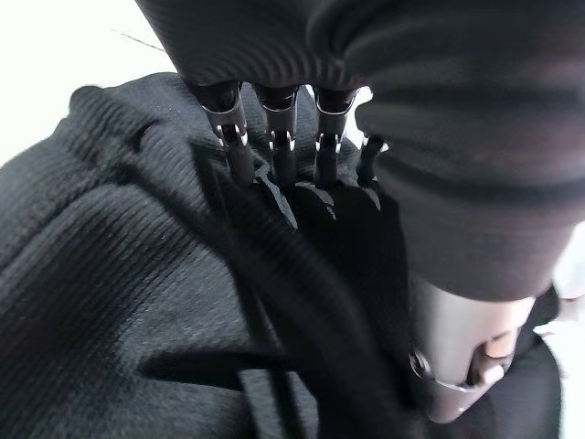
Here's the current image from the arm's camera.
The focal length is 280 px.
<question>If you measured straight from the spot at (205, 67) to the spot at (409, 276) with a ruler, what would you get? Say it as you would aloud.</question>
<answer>Three inches.</answer>
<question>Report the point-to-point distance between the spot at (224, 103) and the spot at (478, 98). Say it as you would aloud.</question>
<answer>Three inches.</answer>
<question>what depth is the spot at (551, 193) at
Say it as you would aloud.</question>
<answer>Two inches.</answer>
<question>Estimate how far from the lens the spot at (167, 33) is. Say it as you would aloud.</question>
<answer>Three inches.</answer>
